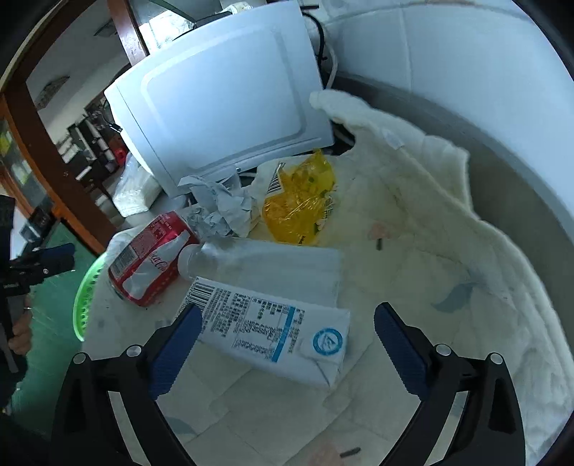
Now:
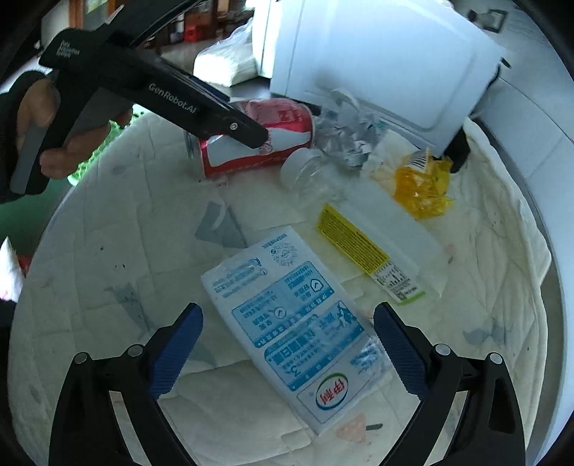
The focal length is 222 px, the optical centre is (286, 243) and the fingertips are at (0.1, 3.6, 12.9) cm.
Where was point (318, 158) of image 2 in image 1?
[196, 249]
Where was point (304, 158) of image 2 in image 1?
[186, 256]
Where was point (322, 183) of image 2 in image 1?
[211, 267]
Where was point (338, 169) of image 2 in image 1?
[216, 245]
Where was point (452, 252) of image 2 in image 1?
[377, 234]
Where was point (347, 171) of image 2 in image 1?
[227, 241]
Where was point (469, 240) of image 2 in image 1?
[395, 201]
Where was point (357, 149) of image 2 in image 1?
[211, 224]
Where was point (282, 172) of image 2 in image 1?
[182, 274]
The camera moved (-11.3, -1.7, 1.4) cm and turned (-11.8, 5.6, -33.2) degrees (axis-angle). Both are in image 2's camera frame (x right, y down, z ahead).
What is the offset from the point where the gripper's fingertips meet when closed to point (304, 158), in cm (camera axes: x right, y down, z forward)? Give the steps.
In image 1: (186, 256)
Lens distortion: too large to triangulate
Depth by eye ≈ 17.4 cm
Right of the camera ≈ 1.5 cm
Down from the camera ≈ -7.1 cm
Offset = (right, down, depth) - fingertips = (1.5, -7.1, 17.4) - (0.1, 3.6, 12.9) = (1.4, -10.7, 4.5) cm
Would closing now pinch that exact spot? no
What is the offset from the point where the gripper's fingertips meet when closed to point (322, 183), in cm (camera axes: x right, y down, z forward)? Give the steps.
In image 1: (211, 267)
Lens distortion: small
Without the rotation = (211, 267) rotated by (11.8, -5.6, 33.2) degrees = (198, 169)
Shift in x = 198 - 322 = -124 px
Pixels from centre = 198 - 286 = -88 px
Depth = (focal length * move right - pixels from centre * move ahead) / shift = (222 * (-11.3) - (-88) * 1.4) / (-124) = (-2508.6 - (-123.2)) / (-124) = -2385.4 / (-124) = 19.2 cm
Right of the camera ≈ 3.3 cm
Down from the camera ≈ -5.5 cm
Offset = (right, down, depth) - fingertips = (3.3, -5.5, 19.2) - (0.1, 3.6, 12.9) = (3.2, -9.1, 6.3) cm
Would closing now pinch that exact spot? no
